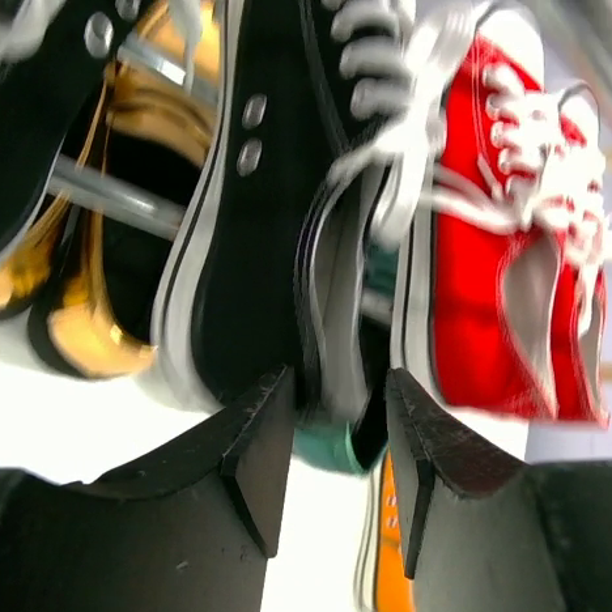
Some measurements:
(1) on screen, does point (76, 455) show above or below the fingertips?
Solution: below
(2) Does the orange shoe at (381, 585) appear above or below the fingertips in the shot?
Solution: below
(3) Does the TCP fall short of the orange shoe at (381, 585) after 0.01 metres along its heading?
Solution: yes
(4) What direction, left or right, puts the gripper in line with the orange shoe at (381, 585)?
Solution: right
